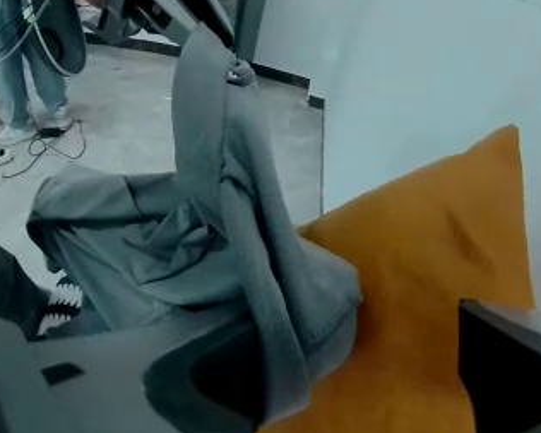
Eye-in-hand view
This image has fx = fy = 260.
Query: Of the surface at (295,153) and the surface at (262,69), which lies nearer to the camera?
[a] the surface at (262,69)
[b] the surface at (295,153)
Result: b
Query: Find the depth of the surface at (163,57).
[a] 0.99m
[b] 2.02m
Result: b
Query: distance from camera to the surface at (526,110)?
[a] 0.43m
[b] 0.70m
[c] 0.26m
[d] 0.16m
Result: d
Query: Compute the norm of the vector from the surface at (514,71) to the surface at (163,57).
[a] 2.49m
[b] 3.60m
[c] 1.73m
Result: a
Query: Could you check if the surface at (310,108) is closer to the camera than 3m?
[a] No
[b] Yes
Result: b
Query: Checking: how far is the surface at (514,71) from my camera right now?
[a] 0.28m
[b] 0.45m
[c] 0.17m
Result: c
